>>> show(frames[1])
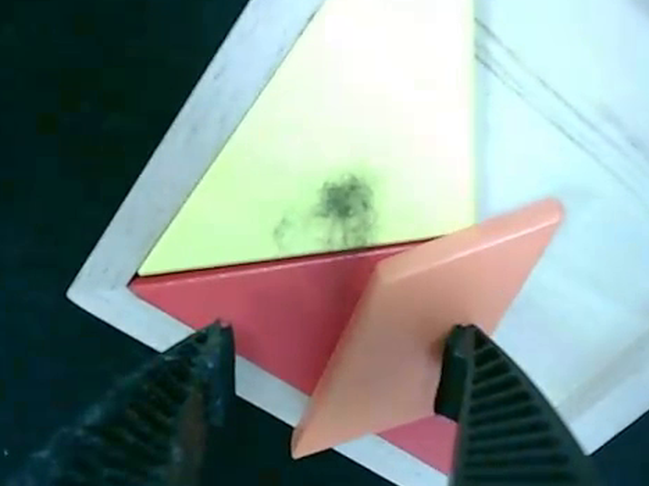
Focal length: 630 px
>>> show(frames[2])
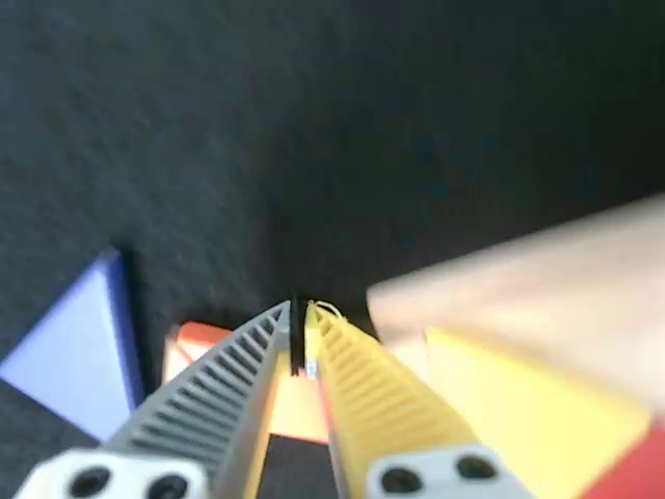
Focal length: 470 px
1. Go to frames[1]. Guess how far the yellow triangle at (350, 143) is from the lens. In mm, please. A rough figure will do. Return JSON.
{"value_mm": 124}
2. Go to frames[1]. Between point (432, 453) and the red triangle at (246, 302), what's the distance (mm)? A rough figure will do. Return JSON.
{"value_mm": 63}
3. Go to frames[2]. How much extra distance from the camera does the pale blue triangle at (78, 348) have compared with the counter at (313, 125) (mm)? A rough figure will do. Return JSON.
{"value_mm": 20}
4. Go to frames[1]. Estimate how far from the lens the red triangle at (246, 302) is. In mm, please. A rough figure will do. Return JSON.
{"value_mm": 137}
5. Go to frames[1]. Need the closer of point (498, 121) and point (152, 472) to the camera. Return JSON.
{"value": "point (152, 472)"}
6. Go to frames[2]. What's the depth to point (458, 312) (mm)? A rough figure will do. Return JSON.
{"value_mm": 110}
